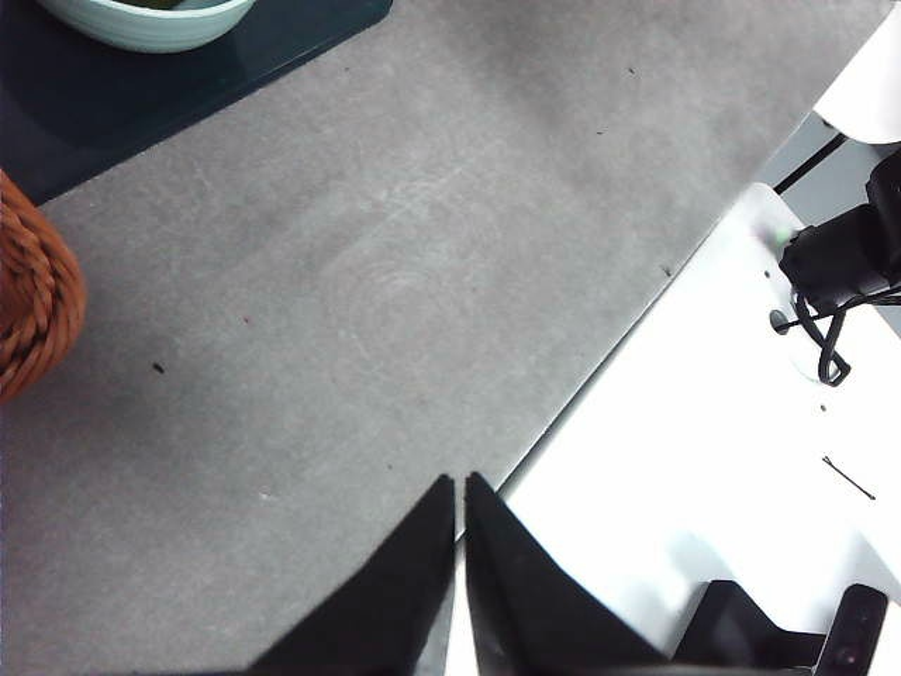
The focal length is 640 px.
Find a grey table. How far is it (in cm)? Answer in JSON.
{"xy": [380, 280], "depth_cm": 33.6}
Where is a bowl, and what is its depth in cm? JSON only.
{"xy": [147, 21], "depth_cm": 28.3}
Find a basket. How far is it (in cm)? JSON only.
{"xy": [27, 296], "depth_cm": 21.1}
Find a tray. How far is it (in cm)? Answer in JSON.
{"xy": [86, 100], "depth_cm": 29.4}
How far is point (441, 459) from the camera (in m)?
0.322
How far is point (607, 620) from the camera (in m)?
0.074
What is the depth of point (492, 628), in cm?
8.8
